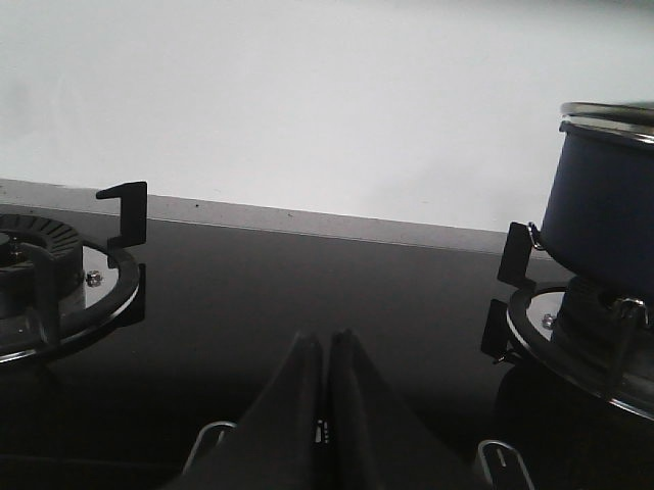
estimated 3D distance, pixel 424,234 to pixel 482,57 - 19.7 centimeters
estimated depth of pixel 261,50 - 52.4 centimeters
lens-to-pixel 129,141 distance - 55.2 centimeters
